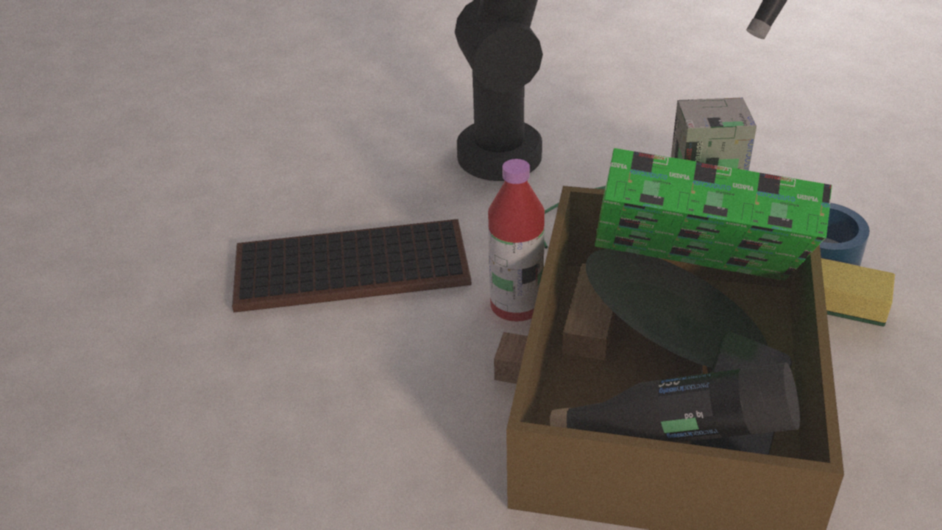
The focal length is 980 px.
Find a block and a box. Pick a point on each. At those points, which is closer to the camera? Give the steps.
Block: pixel (509, 357), depth ≈ 110.6 cm
Box: pixel (711, 214), depth ≈ 99.4 cm
Compare the depths: 99.4 < 110.6
Closer: box
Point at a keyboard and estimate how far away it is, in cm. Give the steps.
Position in the image: (349, 265)
Edge pixels: (234, 277), (465, 251)
Apparent size = √((465 - 234)² + (277 - 251)²) = 232 px
Real size ≈ 29.9 cm
Depth = focal length × real size / apparent size = 980 × 29.9 / 232 = 126.3 cm
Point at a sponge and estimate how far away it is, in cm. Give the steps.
Position in the image: (857, 292)
Edge pixels: (849, 319), (859, 266)
Apparent size = √((859 - 849)² + (319 - 266)²) = 54 px
Real size ≈ 6.7 cm
Depth = focal length × real size / apparent size = 980 × 6.7 / 54 = 121.6 cm
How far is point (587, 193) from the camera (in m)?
1.200
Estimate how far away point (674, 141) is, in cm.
123.2
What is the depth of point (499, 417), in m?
1.083
